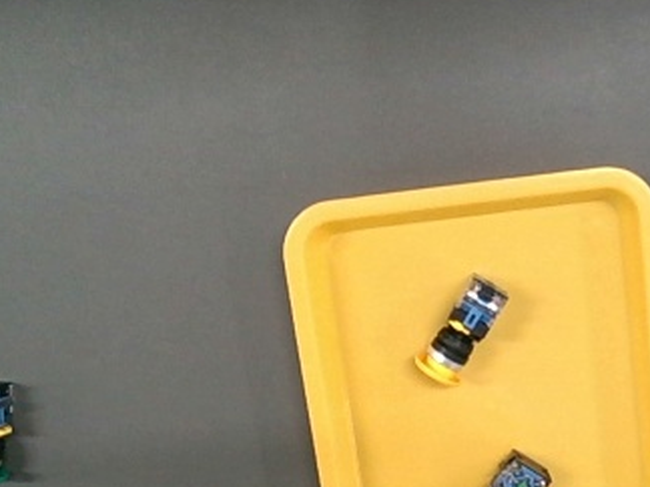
Let me know whether the yellow tray at (588, 361) is farther from the camera than 100 centimeters. True or false?
False.

Give an estimate of the distance between pixel (642, 111) and pixel (404, 53).
17.6 centimeters.

Estimate the camera's range to pixel (197, 143).
60.3 centimeters.

What's the distance from my viewpoint to pixel (406, 451)?
58.6 centimeters.

Checking: how far is pixel (584, 37) from my camera right now?
54.3 centimeters.

How far does pixel (211, 197) lie from the point of view of this shot?
60.3 centimeters.

Calculate the distance from pixel (197, 143) to the yellow tray at (588, 361).
33.2 centimeters.

